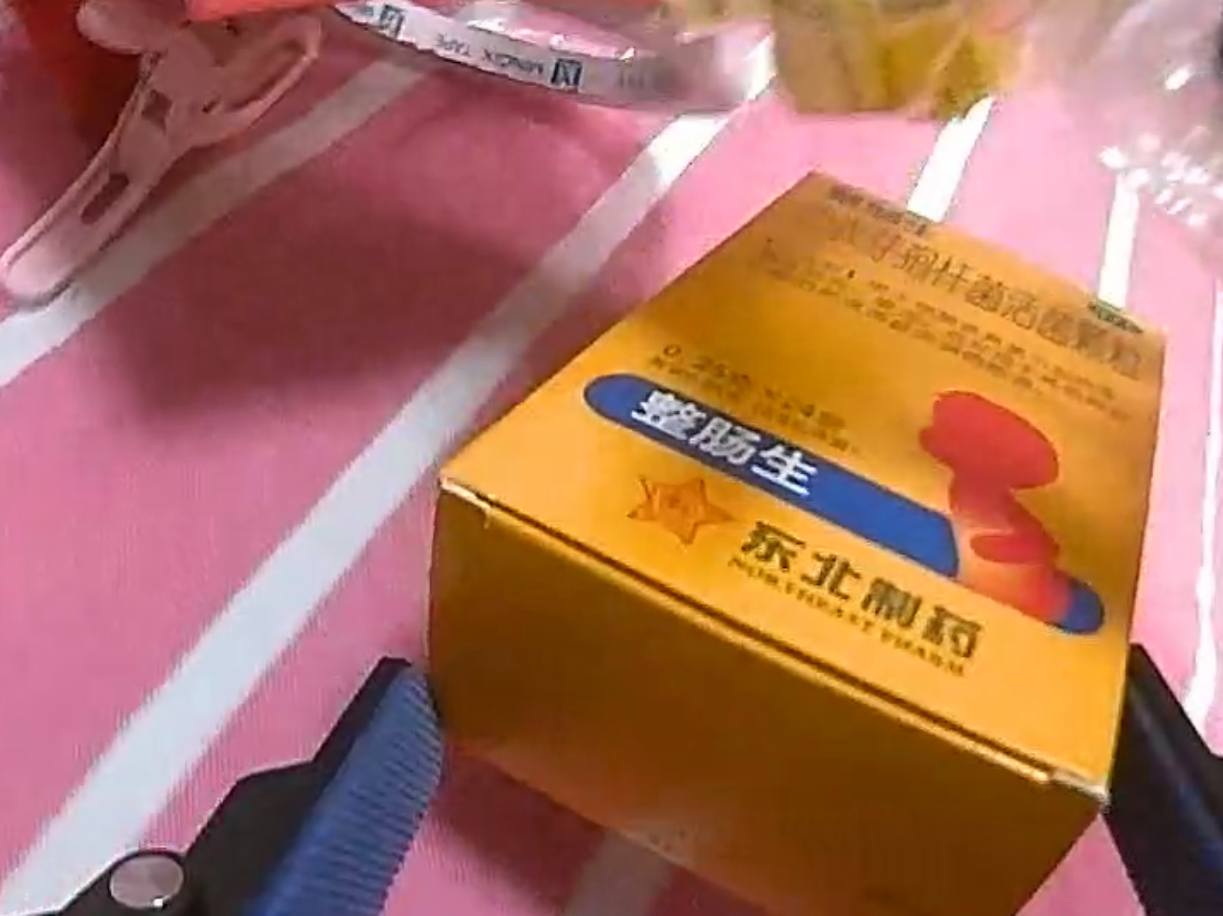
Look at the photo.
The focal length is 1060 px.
The box near (783, 589) has a width of 2.7 inches.
The camera sees the box near (783, 589) at a depth of 3.9 inches.
